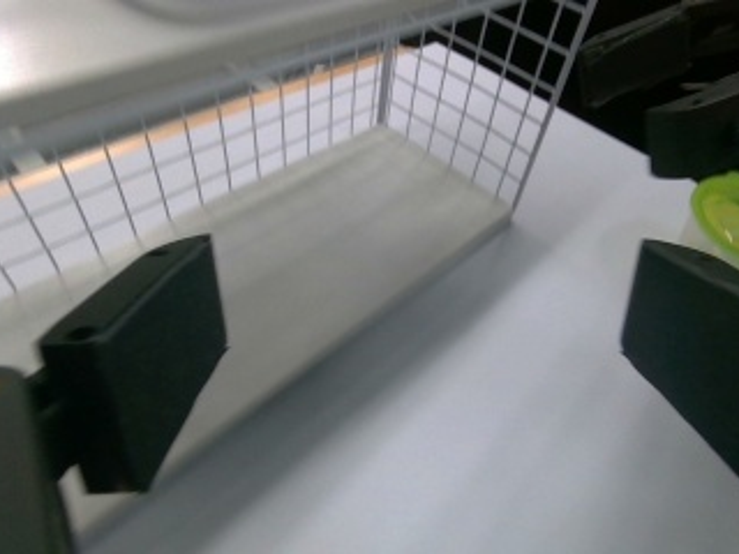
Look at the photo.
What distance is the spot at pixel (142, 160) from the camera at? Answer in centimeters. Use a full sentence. Looking through the camera, the spot at pixel (142, 160) is about 42.6 centimeters away.
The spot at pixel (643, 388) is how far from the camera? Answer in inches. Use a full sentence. In camera coordinates, the spot at pixel (643, 388) has a depth of 12.3 inches.
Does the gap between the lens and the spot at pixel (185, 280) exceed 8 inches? No
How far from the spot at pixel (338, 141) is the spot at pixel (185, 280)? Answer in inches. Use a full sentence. In the real scene, the spot at pixel (185, 280) and the spot at pixel (338, 141) are separated by 15.1 inches, point to point.
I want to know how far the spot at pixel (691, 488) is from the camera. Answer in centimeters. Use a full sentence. The spot at pixel (691, 488) is at a depth of 27.1 centimeters.
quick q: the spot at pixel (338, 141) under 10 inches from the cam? No
